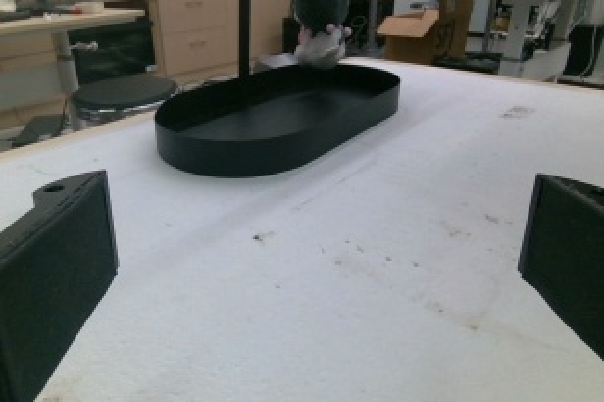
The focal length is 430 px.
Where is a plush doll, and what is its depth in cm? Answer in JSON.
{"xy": [322, 0], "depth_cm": 46.3}
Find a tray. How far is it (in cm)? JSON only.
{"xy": [250, 126], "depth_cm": 41.8}
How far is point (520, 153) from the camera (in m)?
0.36
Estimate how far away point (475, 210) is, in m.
0.28
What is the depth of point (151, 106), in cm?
121.2
